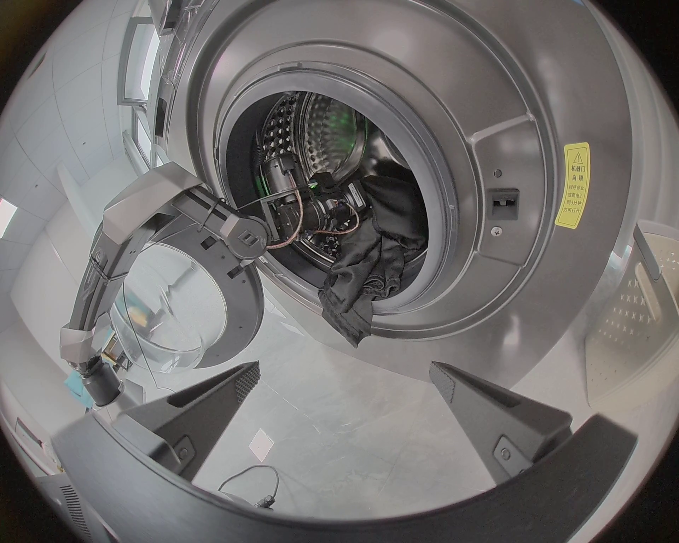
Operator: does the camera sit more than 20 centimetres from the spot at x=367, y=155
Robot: yes
